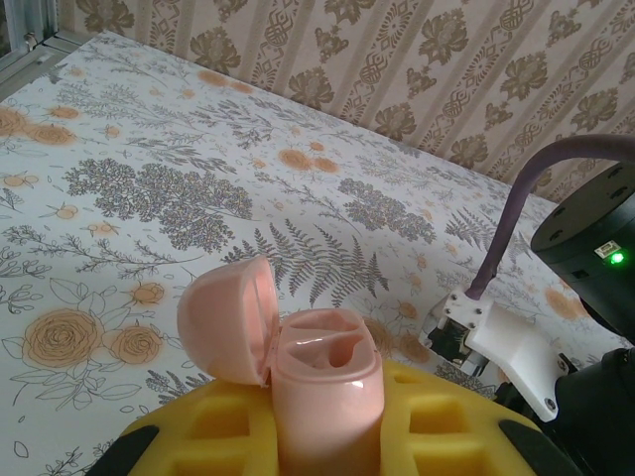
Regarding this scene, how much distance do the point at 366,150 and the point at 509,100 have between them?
24.0cm

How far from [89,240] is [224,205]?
0.118 m

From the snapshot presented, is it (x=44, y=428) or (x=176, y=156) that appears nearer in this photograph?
(x=44, y=428)

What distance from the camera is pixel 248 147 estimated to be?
0.445 meters

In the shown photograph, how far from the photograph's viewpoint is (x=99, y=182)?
323 mm

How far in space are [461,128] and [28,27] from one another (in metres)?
0.611

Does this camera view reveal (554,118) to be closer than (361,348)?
No

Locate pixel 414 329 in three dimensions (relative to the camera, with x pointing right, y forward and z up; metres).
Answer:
(0.083, 0.345, -0.082)

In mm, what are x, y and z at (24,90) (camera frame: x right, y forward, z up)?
(-284, 367, 142)

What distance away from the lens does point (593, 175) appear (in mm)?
684

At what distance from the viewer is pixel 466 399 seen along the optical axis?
0.069 m

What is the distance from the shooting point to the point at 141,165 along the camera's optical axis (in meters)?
0.357

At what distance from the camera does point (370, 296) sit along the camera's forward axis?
0.353 metres

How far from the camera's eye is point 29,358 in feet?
0.706

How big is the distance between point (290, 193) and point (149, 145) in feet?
0.485

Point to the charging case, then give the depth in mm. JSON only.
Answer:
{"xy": [322, 381], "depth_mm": 61}

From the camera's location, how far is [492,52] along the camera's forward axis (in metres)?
0.538

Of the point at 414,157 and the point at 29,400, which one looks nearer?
the point at 29,400
